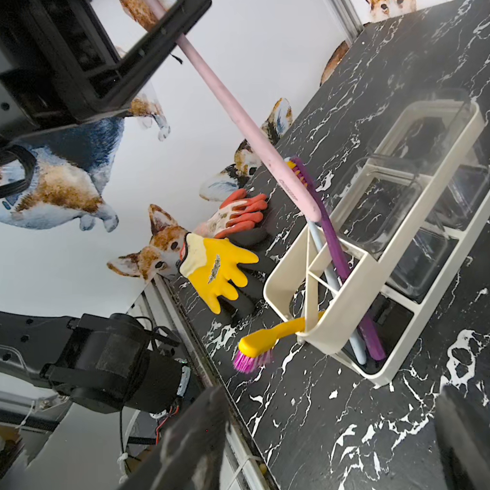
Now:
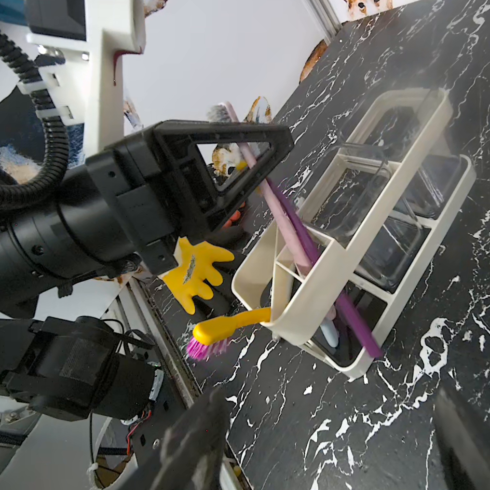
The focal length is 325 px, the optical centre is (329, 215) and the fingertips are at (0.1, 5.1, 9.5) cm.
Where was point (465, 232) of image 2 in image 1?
out of view
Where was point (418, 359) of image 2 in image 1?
[444, 370]
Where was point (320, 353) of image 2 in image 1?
[346, 359]
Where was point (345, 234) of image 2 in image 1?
[371, 242]
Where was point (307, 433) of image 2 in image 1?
[333, 437]
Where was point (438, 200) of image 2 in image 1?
[465, 211]
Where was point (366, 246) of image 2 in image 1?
[397, 259]
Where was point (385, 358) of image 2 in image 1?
[411, 367]
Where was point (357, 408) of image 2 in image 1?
[382, 415]
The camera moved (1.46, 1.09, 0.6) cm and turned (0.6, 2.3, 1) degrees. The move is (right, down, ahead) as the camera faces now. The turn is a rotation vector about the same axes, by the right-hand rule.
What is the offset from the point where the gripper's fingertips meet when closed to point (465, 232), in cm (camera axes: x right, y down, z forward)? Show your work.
In image 1: out of view, so can't triangulate
Estimated depth ≈ 30.0 cm
Right of the camera ≈ 12.6 cm
Down from the camera ≈ 1.4 cm
From the fingertips = (right, down, depth) - fingertips = (12.6, 1.4, 30.0) - (0.1, 5.1, 9.5) = (12.5, -3.7, 20.5) cm
If I closed now, would that point be between the fingertips? no
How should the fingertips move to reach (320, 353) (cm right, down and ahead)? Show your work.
In image 1: (346, 359)
Lens distortion: small
Without the rotation = (346, 359) rotated by (-0.6, -2.3, -1) degrees = (336, 363)
Disparity in x = 336 - 320 = 16 px
Pixels from centre = 336 - 329 = 7 px
Depth = (focal length · move right - pixels from centre · move ahead) / disparity = (325 · 1.46 - 7 · 0.6) / 16 = (474.5 - 4.2) / 16 = 470.3 / 16 = 29.4 cm
Right of the camera ≈ -0.8 cm
Down from the camera ≈ 11.6 cm
From the fingertips = (right, down, depth) - fingertips = (-0.8, 11.6, 29.4) - (0.1, 5.1, 9.5) = (-0.9, 6.5, 19.9) cm
If I closed now, would that point be between the fingertips? no
